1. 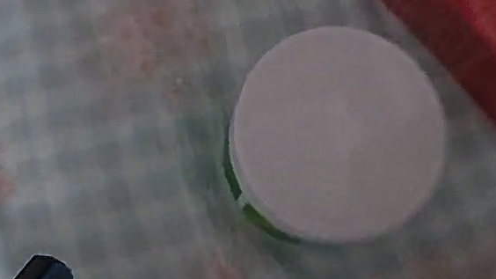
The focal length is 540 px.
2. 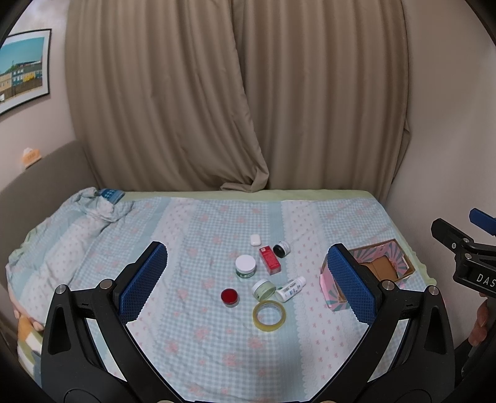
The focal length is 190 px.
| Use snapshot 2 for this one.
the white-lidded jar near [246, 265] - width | 77 millimeters |
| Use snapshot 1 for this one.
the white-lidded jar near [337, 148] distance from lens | 172 millimeters |
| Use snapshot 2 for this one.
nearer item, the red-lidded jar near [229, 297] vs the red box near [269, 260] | the red-lidded jar |
